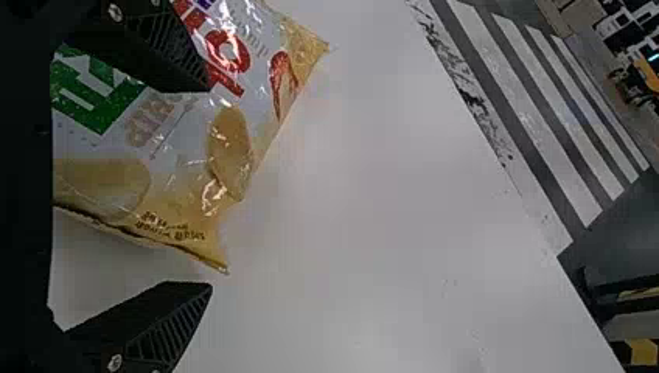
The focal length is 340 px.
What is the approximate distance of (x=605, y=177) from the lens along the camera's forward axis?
324.7 cm

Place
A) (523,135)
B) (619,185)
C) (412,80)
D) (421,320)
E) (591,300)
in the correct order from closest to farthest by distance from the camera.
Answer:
(421,320) → (412,80) → (591,300) → (523,135) → (619,185)

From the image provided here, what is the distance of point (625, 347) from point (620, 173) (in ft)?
8.77

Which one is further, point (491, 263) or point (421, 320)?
point (491, 263)

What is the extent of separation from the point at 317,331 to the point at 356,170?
0.475 ft

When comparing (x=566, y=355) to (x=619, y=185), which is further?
(x=619, y=185)

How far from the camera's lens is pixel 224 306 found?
196 mm

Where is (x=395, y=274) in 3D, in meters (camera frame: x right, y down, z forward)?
(0.050, 0.074, 0.279)

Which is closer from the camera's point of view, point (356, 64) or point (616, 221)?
point (356, 64)

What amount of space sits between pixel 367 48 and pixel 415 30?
0.14 metres

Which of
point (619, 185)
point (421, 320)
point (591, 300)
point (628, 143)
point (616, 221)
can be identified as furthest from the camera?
point (628, 143)

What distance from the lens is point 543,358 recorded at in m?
0.34

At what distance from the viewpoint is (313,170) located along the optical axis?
0.923 ft

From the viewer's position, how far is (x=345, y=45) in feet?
1.28

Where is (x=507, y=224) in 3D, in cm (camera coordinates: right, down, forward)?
(21.0, 4.8, 40.9)

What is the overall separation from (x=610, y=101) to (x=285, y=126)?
6244mm

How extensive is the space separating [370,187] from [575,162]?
342.0cm

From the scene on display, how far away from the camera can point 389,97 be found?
1.283ft

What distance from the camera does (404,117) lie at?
0.39 metres

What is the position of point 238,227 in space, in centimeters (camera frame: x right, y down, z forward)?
(-6.4, 2.8, 22.3)

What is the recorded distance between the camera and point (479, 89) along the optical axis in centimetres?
250.4

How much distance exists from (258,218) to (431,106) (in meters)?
0.29

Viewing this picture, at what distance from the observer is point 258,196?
9.55 inches
